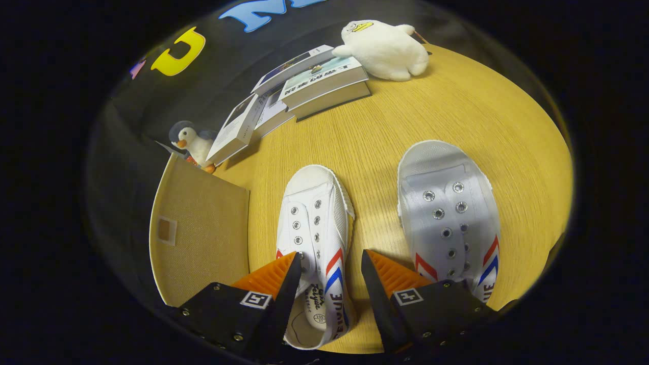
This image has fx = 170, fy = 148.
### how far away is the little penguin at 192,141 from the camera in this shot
I'd estimate 397 millimetres.

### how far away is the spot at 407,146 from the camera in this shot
I'd estimate 190 millimetres.

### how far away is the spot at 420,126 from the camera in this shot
I'd estimate 190 millimetres.

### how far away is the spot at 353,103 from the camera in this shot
I'd estimate 275 millimetres.

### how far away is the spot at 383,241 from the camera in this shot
I'd estimate 159 millimetres.

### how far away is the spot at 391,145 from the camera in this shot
I'd estimate 201 millimetres.

